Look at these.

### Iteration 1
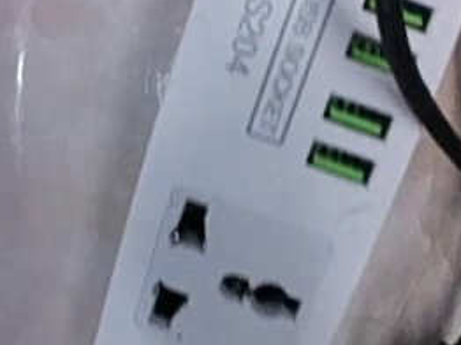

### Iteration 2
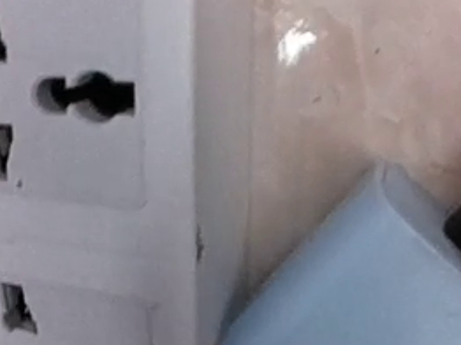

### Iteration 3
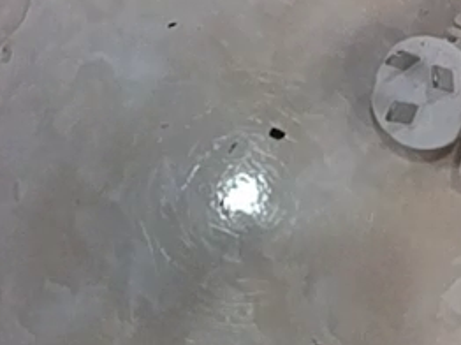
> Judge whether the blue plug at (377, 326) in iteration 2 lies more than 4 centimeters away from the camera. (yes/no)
Yes.
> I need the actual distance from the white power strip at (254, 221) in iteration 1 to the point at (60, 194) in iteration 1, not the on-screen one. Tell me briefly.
Around 6.3 centimeters, point to point.
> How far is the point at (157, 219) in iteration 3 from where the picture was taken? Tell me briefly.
Its depth is about 21.0 centimeters.
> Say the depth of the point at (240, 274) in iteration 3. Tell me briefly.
The point at (240, 274) in iteration 3 sits about 20.5 centimeters away.
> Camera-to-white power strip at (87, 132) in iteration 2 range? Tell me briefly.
Looks like 9.4 centimeters.
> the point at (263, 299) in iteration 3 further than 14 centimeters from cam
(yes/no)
Yes.
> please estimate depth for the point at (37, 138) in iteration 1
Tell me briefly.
I'd estimate 15.8 centimeters.
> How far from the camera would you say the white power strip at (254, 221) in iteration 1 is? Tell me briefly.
Approximately 12.1 centimeters.
